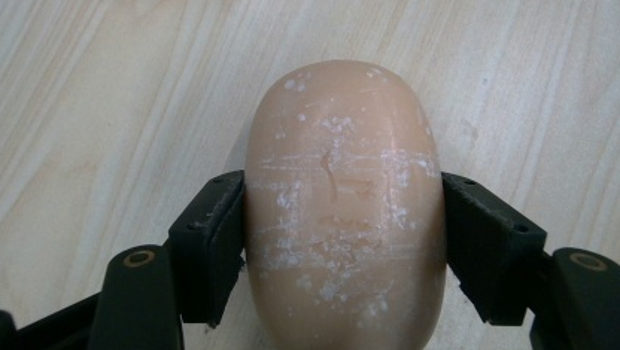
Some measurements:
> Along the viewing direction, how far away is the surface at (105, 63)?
roughly 132 millimeters
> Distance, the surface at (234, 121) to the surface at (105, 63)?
roughly 60 millimeters
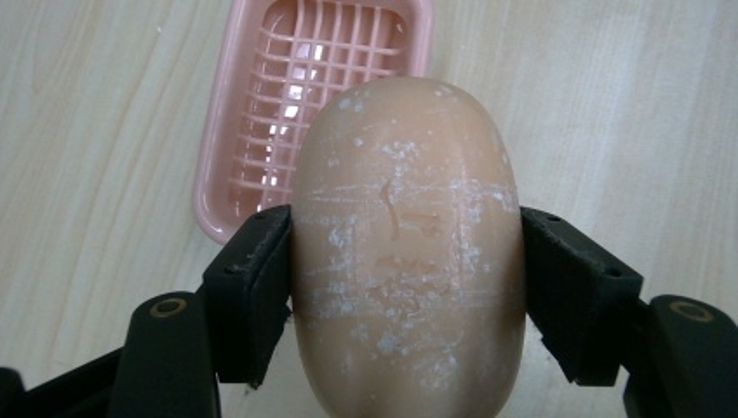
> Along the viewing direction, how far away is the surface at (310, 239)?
roughly 82 millimeters
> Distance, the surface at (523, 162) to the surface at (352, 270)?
roughly 129 millimeters
